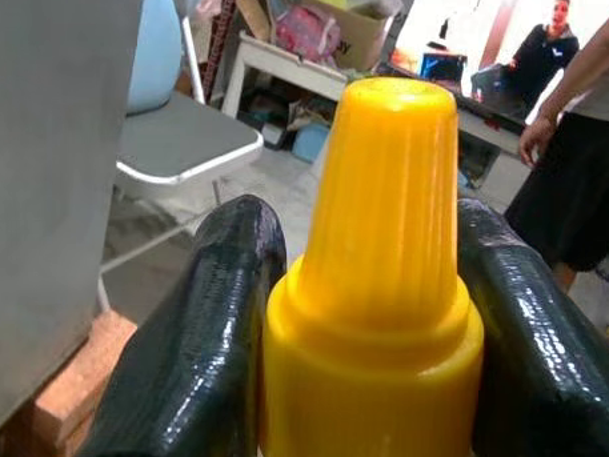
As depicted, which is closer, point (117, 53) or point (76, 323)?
point (117, 53)

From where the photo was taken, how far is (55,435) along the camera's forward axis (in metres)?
0.752

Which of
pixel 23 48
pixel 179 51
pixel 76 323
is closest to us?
pixel 23 48

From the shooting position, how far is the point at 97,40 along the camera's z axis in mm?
528

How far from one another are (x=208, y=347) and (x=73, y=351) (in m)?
0.828

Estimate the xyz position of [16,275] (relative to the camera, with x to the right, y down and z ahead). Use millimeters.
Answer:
(-305, 49, 572)

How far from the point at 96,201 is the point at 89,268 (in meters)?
0.113

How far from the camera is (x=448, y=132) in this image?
63mm

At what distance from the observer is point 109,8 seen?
523 millimetres

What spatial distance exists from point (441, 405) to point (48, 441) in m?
0.840

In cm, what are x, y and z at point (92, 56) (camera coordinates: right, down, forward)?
(-21.5, -17.4, 53.2)

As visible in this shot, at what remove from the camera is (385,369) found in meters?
0.063

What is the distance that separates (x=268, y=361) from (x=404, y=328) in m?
0.018

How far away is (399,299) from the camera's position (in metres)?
0.062

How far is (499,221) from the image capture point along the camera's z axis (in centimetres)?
8.5

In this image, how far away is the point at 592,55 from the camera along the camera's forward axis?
1.040 m

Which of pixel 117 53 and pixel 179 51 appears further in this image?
pixel 179 51

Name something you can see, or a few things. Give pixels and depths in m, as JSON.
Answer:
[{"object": "yellow-capped bottle", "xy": [372, 307], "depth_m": 0.062}]
